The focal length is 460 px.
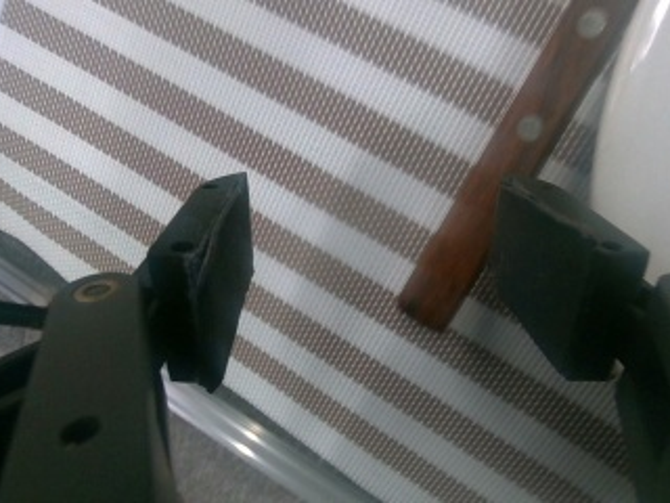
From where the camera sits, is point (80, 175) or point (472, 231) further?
point (80, 175)

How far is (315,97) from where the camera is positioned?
0.451 feet

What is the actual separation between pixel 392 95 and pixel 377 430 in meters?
0.107

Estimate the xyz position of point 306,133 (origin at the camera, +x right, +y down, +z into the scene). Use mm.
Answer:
(-9, -36, 140)

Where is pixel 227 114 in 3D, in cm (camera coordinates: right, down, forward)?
(-3.5, -4.4, 14.7)

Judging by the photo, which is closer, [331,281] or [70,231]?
[331,281]

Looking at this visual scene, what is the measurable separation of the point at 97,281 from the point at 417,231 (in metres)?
0.087

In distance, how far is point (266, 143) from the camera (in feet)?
0.474

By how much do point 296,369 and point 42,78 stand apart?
13.9 centimetres

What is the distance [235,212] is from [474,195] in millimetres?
67

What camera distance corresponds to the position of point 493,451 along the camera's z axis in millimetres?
140

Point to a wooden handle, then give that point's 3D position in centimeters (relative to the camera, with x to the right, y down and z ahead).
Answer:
(509, 158), at (4.8, -2.5, 12.3)

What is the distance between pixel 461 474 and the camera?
145 mm

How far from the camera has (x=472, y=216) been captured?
0.418ft

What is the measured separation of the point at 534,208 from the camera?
0.305 ft

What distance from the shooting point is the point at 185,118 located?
5.95 inches

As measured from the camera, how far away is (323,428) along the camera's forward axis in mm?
157

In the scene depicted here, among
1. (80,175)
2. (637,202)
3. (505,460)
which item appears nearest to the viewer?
(637,202)
